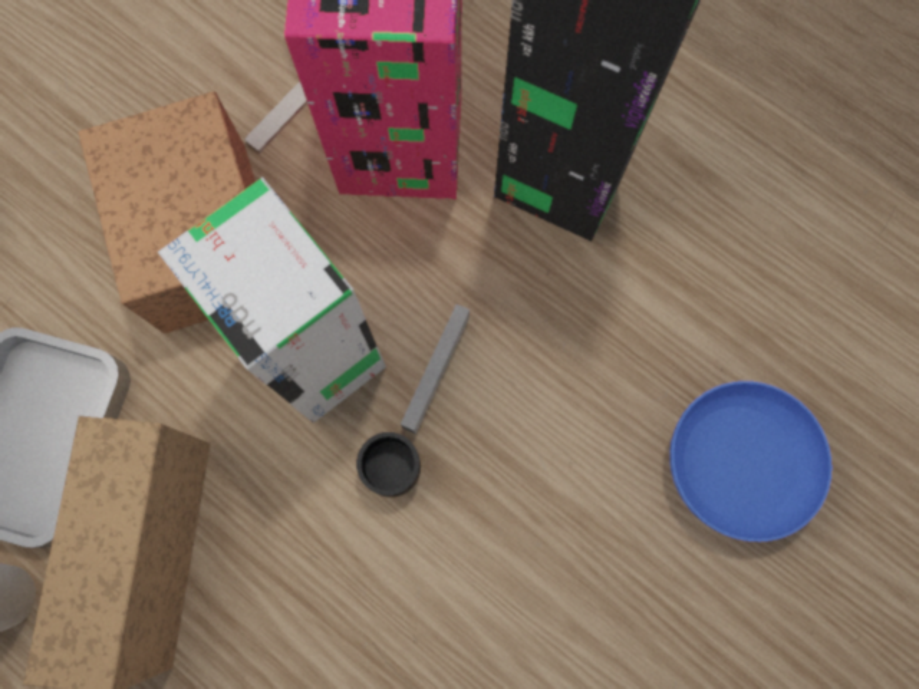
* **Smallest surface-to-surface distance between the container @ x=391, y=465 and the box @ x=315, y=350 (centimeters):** 3.0
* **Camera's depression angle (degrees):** 77
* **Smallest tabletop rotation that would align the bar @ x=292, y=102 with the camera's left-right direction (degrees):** 51
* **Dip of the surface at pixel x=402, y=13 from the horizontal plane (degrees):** 0
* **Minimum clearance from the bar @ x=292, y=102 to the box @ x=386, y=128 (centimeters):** 1.3
